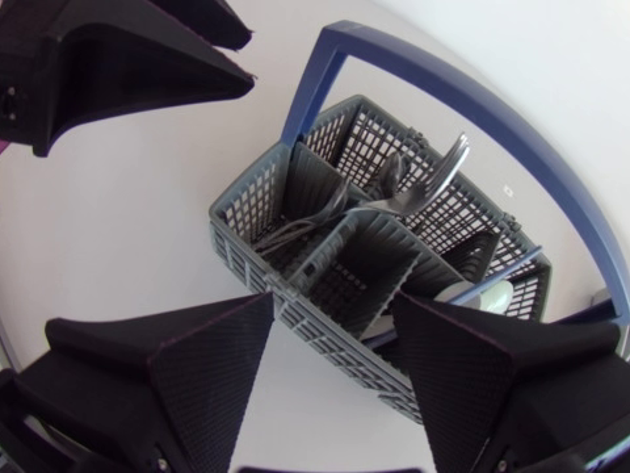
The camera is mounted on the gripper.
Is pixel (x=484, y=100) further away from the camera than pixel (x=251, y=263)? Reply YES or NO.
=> NO.
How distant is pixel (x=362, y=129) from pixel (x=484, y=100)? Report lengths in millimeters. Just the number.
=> 148
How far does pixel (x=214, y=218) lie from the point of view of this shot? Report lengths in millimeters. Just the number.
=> 157
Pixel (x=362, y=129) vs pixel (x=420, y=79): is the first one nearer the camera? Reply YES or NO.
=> NO.
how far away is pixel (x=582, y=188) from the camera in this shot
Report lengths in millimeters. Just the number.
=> 81
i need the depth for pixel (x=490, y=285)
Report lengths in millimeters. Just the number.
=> 147
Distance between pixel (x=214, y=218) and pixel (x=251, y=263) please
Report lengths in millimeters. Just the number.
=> 32
